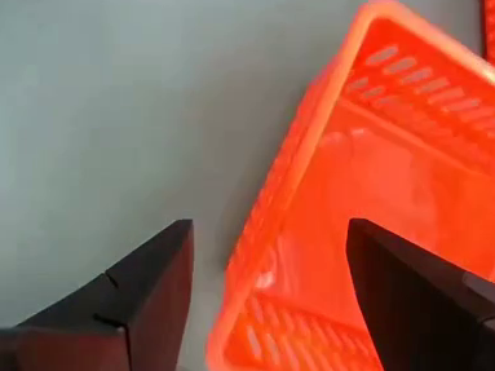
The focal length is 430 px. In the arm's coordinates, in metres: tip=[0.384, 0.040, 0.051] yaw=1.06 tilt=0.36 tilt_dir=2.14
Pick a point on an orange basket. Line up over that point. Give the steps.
Orange basket: pixel (438, 213)
Where the gripper would land: (241, 211)
Offset right in the picture ≈ 0.091 m
Offset up in the picture ≈ -0.003 m
Picture right, in the arm's axes = (cos(yaw), sin(yaw)) = (cos(1.06), sin(1.06)) = (0.489, 0.872)
Picture up, in the arm's axes = (-sin(yaw), cos(yaw)) = (-0.872, 0.489)
Move = offset right × picture right + offset up × picture up = 0.091 × (0.489, 0.872) + (-0.003) × (-0.872, 0.489) = (0.047, 0.078) m
New position = tip + move = (0.384, 0.040) + (0.047, 0.078) = (0.431, 0.118) m
Length of the move = √(0.047² + 0.078²) = 0.091 m
Lined up before the move (within 0.02 m)? 0.091 ≥ 0.02, so no
